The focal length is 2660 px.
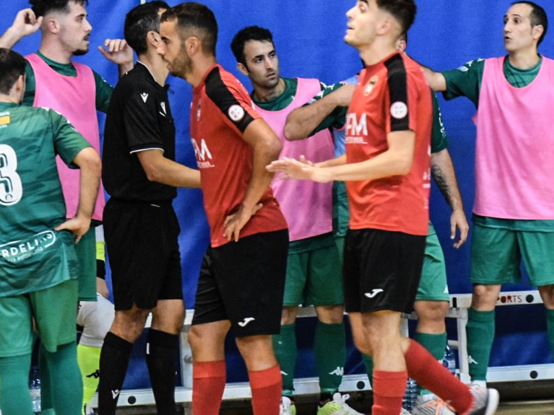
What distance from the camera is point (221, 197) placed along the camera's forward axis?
10.5 meters

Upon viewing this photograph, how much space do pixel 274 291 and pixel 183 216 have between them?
159 inches

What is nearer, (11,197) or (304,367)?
(11,197)

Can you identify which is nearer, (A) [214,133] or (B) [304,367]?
(A) [214,133]

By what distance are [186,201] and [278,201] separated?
625 millimetres

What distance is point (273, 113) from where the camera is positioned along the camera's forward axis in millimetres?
13982

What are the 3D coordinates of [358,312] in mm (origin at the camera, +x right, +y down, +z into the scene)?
(314, 409, 10316)

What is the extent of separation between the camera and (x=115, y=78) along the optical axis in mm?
14303

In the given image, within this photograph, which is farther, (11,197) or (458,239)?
(458,239)

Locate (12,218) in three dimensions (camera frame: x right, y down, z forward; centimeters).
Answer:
(-101, 4, 1013)

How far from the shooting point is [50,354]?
1039 centimetres

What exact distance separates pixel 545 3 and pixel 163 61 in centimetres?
380

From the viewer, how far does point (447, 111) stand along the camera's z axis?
14.9m

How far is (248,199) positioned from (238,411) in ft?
15.1

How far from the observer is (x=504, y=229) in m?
14.1

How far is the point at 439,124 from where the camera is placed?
45.1 ft

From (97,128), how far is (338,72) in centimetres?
178

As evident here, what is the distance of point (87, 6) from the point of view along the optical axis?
1435cm

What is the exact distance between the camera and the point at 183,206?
14.5 metres

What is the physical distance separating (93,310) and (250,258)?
256cm

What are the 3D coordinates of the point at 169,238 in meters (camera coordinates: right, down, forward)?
(-0.47, 0.14, 11.78)
